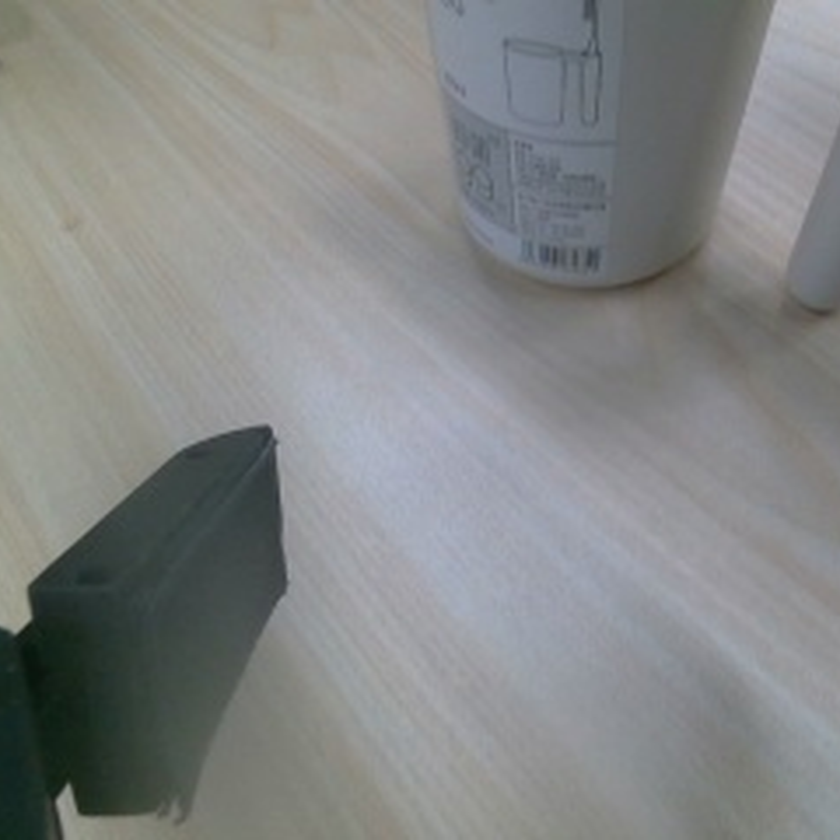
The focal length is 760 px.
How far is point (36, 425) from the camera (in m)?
0.181
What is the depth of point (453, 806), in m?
0.135
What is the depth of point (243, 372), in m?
0.186
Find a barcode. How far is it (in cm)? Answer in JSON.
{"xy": [561, 257], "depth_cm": 17.9}
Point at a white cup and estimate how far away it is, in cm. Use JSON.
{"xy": [593, 85], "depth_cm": 13.9}
